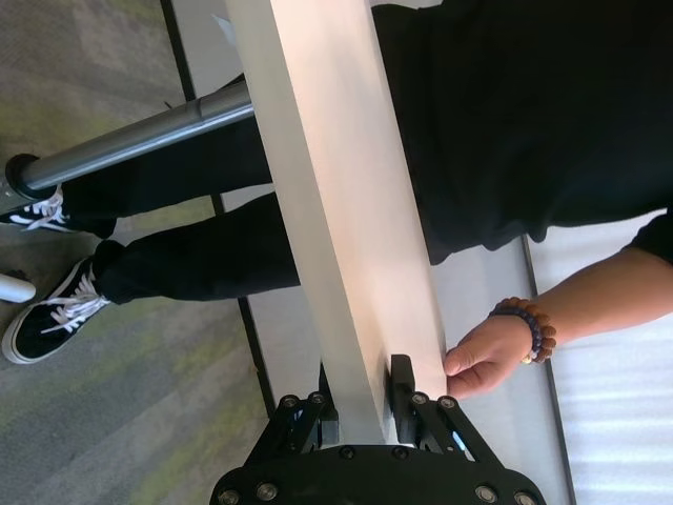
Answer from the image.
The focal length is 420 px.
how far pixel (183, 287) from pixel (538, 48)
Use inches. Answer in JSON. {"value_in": 25.9}
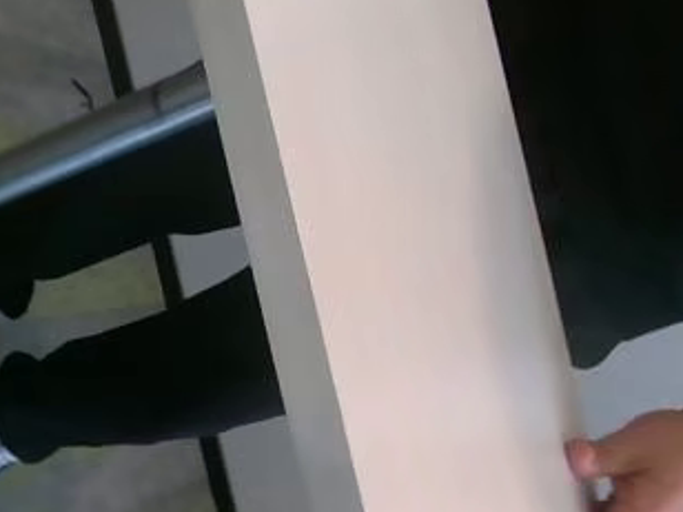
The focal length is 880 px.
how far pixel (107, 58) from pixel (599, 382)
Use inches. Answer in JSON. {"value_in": 40.7}
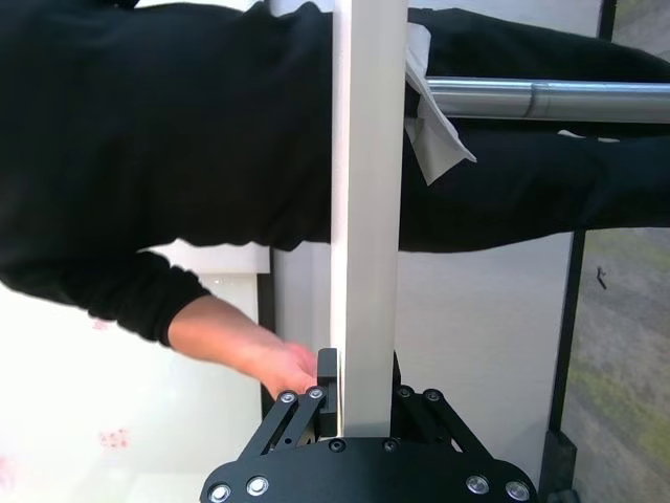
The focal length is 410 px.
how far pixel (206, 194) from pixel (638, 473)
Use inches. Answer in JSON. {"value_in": 51.2}
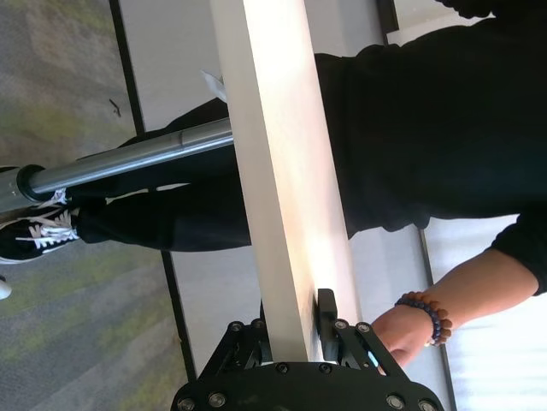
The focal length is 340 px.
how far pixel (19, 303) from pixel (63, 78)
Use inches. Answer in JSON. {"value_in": 27.1}
